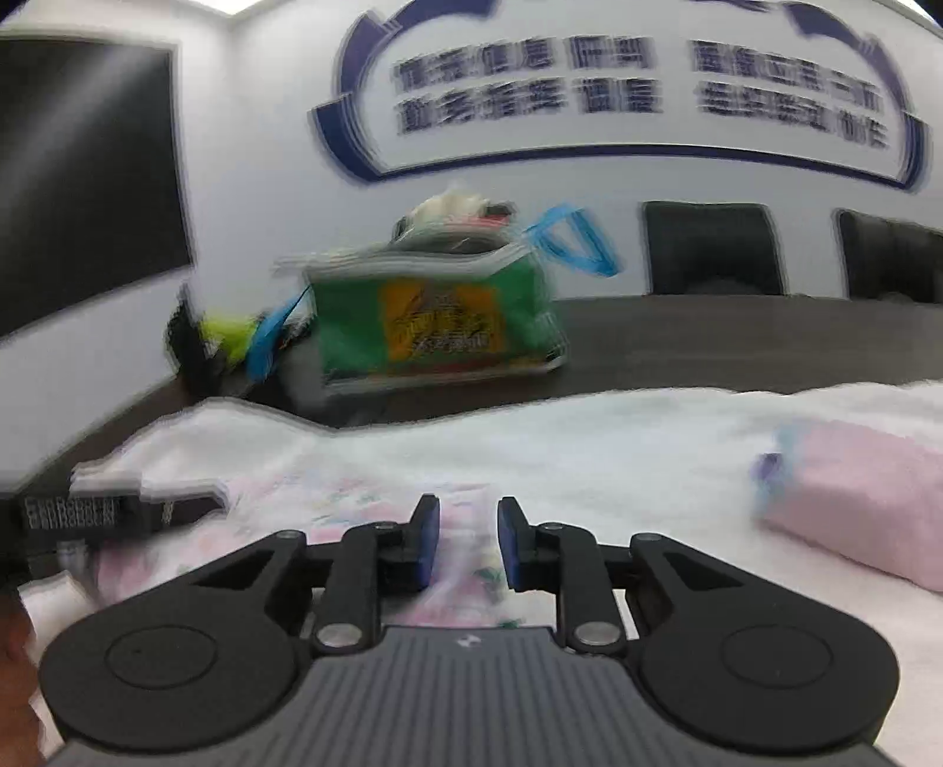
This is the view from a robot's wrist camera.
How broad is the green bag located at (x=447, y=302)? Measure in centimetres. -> 16.0
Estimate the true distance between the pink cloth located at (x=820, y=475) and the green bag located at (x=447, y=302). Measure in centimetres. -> 35.1
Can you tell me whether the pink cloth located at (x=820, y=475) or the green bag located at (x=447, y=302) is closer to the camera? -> pink cloth
